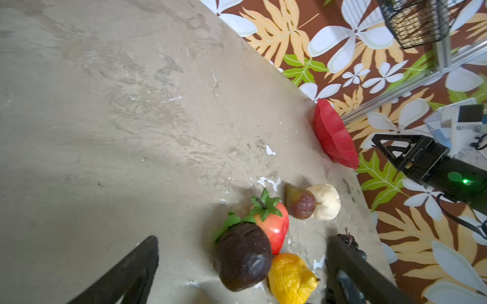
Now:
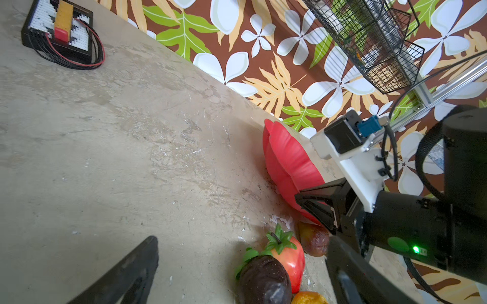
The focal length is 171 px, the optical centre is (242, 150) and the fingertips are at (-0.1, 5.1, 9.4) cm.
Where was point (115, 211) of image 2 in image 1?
[58, 168]
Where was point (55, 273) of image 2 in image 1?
out of view
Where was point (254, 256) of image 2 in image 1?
[235, 223]
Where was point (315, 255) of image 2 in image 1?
[299, 218]
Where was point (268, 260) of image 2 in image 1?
[250, 228]
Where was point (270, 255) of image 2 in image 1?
[252, 222]
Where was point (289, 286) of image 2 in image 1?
[270, 255]
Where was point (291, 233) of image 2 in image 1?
[278, 199]
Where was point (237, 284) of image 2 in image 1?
[215, 248]
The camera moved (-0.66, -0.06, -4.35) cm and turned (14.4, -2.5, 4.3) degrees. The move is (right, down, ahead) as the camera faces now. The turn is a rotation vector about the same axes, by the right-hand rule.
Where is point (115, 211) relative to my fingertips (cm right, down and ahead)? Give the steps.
Match in image 1: (58, 168)
Lens distortion: small
With the camera's turn undone = (58, 168) rotated by (-14.4, 2.5, -4.3) degrees = (65, 226)
Disparity in x = 65 - 115 = -50 px
Pixels from centre = 65 - 242 = -177 px
Depth = (focal length × move right - pixels from centre × move ahead) / disparity = (171 × (-0.66) - (-177) × (-4.35)) / (-50) = (-112.86 - 769.95) / (-50) = -882.81 / (-50) = 17.7 cm
Right of the camera ≈ -13.2 cm
Down from the camera ≈ 5.9 cm
Offset = (right, down, depth) - fingertips = (-13.2, 5.9, 17.7) - (-0.1, 5.1, 9.4) = (-13.1, 0.8, 8.3) cm
Between the fingers? no
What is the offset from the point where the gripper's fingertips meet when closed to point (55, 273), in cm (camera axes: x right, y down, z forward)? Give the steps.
Match in image 1: out of view, so can't triangulate
Estimated depth ≈ 13.3 cm
Right of the camera ≈ -14.6 cm
Down from the camera ≈ 9.0 cm
Offset = (right, down, depth) - fingertips = (-14.6, 9.0, 13.3) - (-0.1, 5.1, 9.4) = (-14.5, 3.9, 3.9) cm
Between the fingers? no
